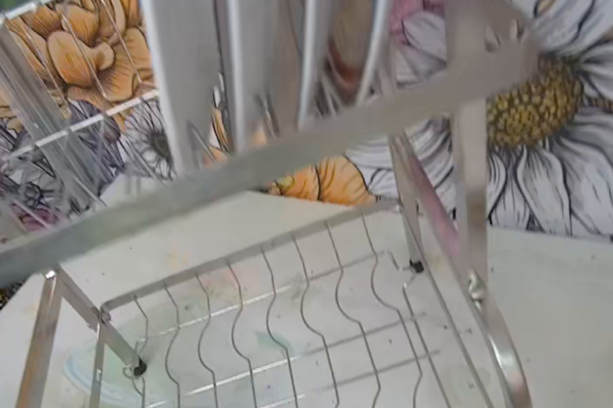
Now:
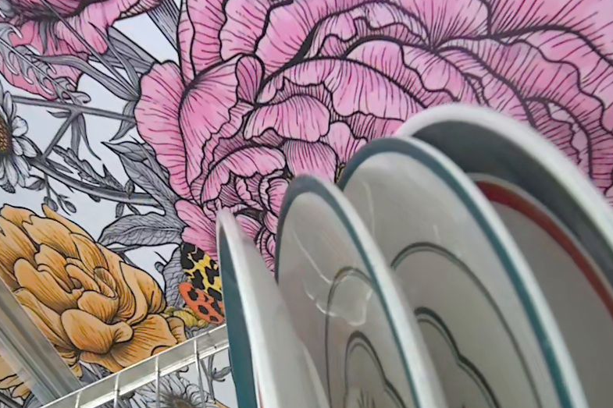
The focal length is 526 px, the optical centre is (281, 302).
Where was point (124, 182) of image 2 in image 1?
out of view
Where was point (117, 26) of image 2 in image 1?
out of view
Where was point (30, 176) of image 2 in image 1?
out of view
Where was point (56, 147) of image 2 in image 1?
out of view
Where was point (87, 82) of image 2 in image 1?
out of view
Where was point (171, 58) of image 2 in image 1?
out of view
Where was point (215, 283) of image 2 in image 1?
out of view
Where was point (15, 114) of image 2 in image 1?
out of view
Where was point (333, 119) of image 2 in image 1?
out of view
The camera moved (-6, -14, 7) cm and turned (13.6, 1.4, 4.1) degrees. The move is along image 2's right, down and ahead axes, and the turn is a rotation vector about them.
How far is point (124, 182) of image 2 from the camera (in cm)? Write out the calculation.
In image 1: out of view, so can't triangulate
Depth by eye: about 45.3 cm
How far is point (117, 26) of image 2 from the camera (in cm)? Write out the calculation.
In image 1: out of view, so can't triangulate
Depth by eye: about 36.0 cm
